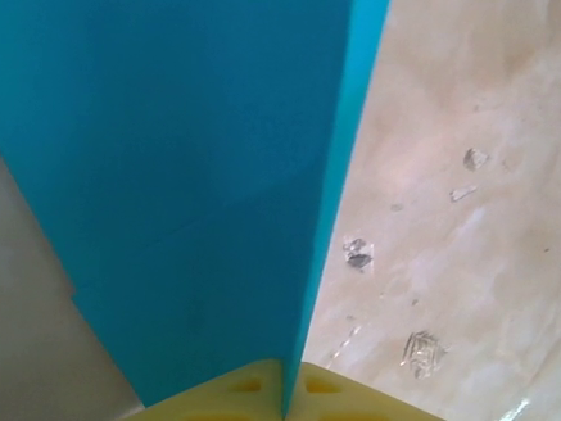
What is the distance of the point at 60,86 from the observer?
8.2cm

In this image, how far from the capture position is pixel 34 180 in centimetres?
8.4

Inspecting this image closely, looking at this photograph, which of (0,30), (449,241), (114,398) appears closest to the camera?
(0,30)

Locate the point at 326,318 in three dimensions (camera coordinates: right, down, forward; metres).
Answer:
(0.011, 0.026, 0.124)

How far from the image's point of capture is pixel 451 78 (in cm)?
13.2

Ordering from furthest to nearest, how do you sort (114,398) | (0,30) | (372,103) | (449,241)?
(449,241) → (372,103) → (114,398) → (0,30)

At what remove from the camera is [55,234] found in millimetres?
88

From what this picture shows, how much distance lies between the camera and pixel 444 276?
0.144m

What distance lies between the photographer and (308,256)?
8.7cm

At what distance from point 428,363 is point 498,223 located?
4.7 centimetres

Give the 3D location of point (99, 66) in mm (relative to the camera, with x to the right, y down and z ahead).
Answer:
(-30, -24, 84)

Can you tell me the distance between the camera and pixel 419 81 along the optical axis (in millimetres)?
126

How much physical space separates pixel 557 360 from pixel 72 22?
0.191 m

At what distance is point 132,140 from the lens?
0.287 feet

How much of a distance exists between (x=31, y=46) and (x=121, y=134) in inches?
0.76

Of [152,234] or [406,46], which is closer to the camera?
[152,234]

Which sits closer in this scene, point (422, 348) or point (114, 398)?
point (114, 398)

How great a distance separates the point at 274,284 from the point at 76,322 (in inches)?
1.48

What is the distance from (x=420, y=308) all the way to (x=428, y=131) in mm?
49

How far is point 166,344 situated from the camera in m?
0.094

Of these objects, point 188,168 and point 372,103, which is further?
point 372,103

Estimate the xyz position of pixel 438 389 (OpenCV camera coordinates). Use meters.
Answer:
(0.047, 0.053, 0.151)

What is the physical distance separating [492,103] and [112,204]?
0.355 ft
